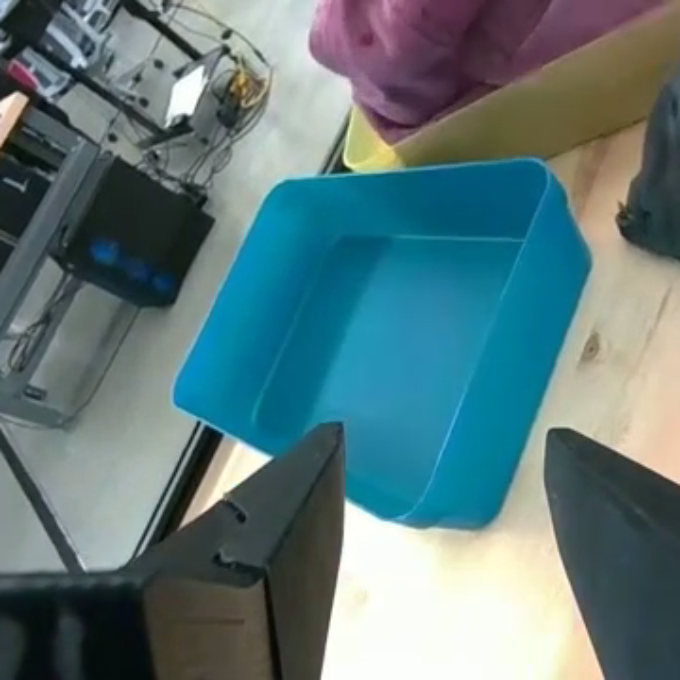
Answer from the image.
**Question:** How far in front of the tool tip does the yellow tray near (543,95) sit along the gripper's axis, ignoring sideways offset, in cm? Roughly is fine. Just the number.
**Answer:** 26

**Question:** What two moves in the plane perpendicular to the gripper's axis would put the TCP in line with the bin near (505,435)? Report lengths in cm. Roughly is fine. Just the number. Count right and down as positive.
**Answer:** 4, 8

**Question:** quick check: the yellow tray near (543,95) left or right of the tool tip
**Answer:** right

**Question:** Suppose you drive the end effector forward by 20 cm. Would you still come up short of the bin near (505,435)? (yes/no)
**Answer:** No.

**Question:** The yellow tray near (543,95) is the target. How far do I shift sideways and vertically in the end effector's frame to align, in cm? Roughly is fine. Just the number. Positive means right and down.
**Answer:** 7, -7

